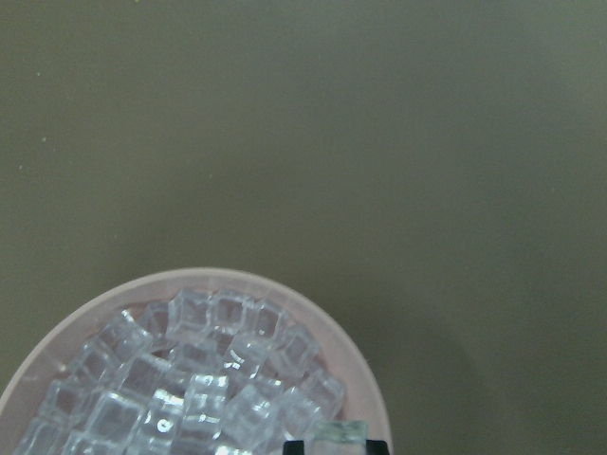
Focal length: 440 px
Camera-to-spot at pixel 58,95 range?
about 32.4 centimeters
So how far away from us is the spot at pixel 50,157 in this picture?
about 31.8 centimeters
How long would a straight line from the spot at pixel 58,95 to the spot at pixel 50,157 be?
about 4.8 centimeters
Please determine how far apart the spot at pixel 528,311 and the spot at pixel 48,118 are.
about 39.4 centimeters
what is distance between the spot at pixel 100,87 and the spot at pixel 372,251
about 23.9 centimeters
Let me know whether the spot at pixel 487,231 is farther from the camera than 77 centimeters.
no
